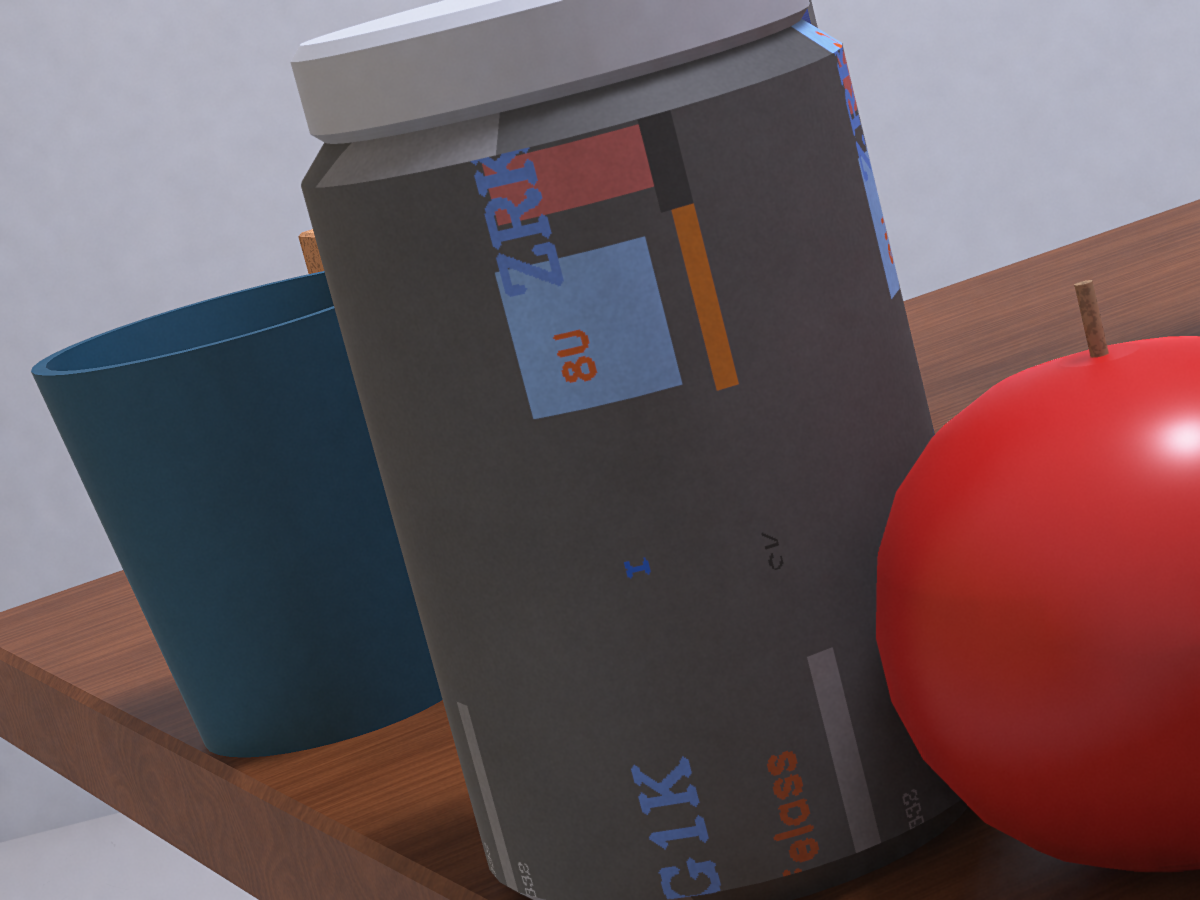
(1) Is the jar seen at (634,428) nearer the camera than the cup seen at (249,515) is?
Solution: yep
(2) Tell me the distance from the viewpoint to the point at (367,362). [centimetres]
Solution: About 42.4 cm.
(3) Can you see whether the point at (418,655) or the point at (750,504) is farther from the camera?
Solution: Probably the point at (418,655).
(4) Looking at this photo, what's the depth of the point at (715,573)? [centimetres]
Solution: About 40.7 cm from the camera.
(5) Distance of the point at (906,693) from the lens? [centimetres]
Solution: Approximately 38.9 cm.
